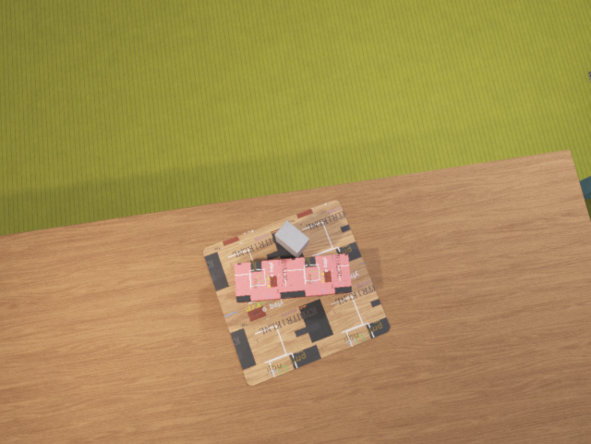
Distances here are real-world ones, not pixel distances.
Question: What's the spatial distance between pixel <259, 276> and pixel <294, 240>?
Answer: 0.105m

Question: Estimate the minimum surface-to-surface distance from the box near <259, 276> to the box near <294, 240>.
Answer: 0.007m

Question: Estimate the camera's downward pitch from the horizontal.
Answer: 79°

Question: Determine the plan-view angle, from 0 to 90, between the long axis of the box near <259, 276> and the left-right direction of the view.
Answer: 5°

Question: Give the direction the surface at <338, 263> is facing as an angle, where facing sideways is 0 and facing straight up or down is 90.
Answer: 90°

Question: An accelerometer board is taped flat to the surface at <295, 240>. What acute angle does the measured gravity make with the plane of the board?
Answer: 90°

